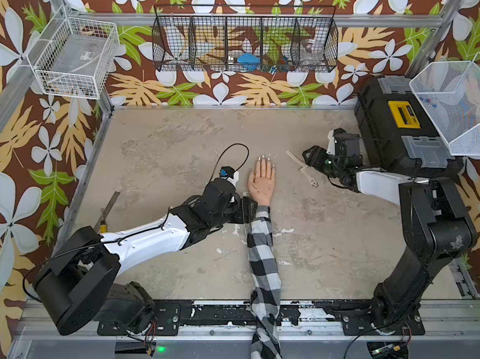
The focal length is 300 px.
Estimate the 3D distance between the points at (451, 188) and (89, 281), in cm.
61.0
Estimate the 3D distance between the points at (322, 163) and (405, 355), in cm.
50.3
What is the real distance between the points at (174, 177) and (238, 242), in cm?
31.3
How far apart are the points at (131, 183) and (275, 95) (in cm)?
65.5
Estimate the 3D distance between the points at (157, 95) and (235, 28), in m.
0.456
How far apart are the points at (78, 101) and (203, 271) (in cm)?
71.7
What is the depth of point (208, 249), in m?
0.874
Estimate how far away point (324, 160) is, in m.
0.884
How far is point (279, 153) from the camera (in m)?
1.091
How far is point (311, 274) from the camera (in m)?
0.835
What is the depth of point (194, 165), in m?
1.058
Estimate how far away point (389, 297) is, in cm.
64.4
